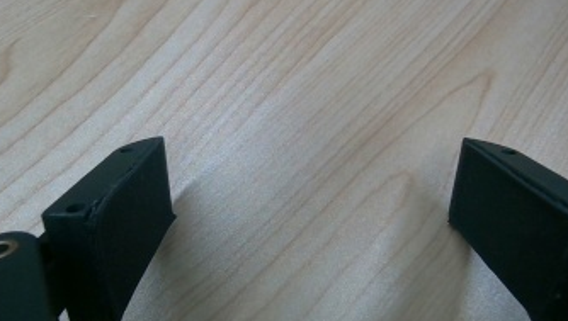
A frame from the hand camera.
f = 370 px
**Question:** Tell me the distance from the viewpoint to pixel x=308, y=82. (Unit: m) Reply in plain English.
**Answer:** The range from the camera to pixel x=308, y=82 is 0.122 m.

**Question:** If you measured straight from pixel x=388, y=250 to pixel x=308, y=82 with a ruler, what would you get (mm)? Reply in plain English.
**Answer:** The distance separating pixel x=388, y=250 and pixel x=308, y=82 is roughly 59 mm.

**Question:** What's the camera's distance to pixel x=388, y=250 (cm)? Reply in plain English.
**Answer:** The camera sees pixel x=388, y=250 at a depth of 9.9 cm.

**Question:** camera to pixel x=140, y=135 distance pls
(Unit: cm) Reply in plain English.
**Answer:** Pixel x=140, y=135 sits 11.3 cm from the camera.

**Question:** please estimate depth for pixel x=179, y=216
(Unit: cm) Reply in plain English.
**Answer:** Relative to the camera, pixel x=179, y=216 sits at a depth of 10.2 cm.

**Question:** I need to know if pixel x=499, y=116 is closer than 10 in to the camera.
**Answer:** yes

